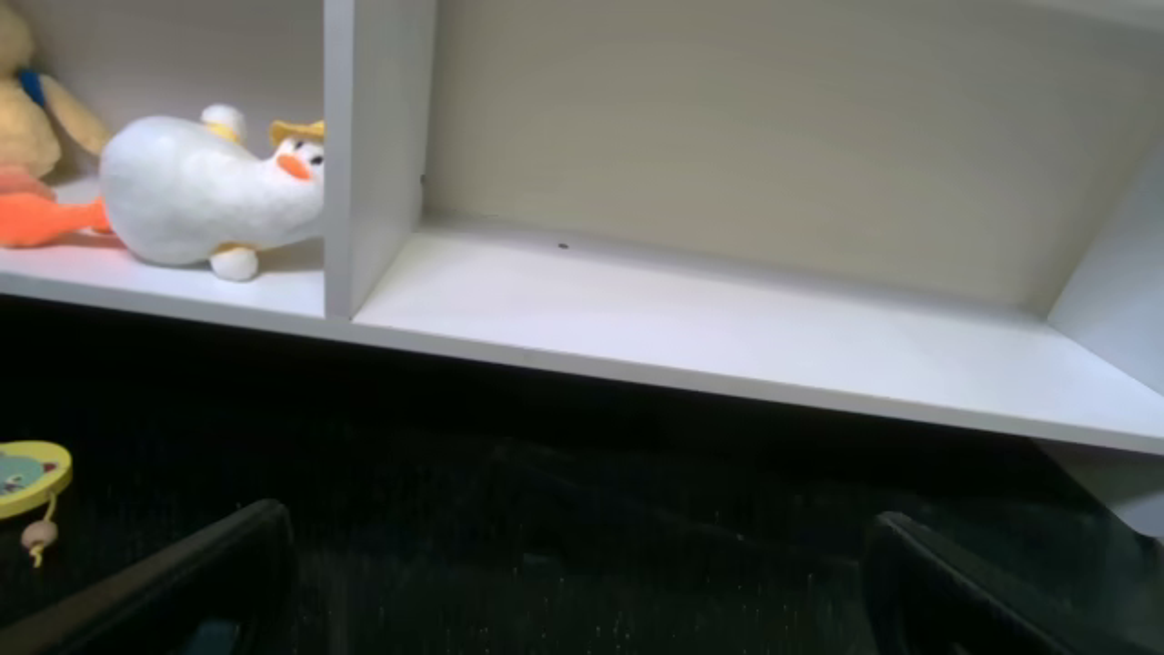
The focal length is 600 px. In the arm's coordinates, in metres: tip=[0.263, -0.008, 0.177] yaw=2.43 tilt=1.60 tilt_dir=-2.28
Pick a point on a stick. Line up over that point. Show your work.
Stick: pixel (28, 477)
Going straight down, the gripper lands: below the image
Error right in the image ≈ -0.238 m
Error up in the image ≈ 0.137 m
Image right, in the arm's axes = (cos(yaw), sin(yaw)) = (cos(2.43), sin(2.43)) = (-0.757, 0.653)
Image up, in the arm's axes = (-sin(yaw), cos(yaw)) = (-0.653, -0.757)
Move = error right × image right + error up × image up = -0.238 × (-0.757, 0.653) + 0.137 × (-0.653, -0.757) = (0.091, -0.259) m
New position = tip + move = (0.263, -0.008) + (0.091, -0.259) = (0.354, -0.267) m
Distance to move = √(0.091² + (-0.259)²) = 0.275 m
Lined up to begin with (within 0.02 m)? 0.275 ≥ 0.02, so no
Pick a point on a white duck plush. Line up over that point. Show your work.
White duck plush: pixel (208, 182)
Going straight down, the gripper lands: below the image
Error right in the image ≈ -0.192 m
Error up in the image ≈ 0.228 m
Image right, in the arm's axes = (cos(yaw), sin(yaw)) = (cos(2.43), sin(2.43)) = (-0.757, 0.653)
Image up, in the arm's axes = (-sin(yaw), cos(yaw)) = (-0.653, -0.757)
Move = error right × image right + error up × image up = -0.192 × (-0.757, 0.653) + 0.228 × (-0.653, -0.757) = (-0.004, -0.298) m
New position = tip + move = (0.263, -0.008) + (-0.004, -0.298) = (0.259, -0.306) m
Distance to move = √((-0.004)² + (-0.298)²) = 0.298 m
Lined up to begin with (within 0.02 m)? 0.298 ≥ 0.02, so no
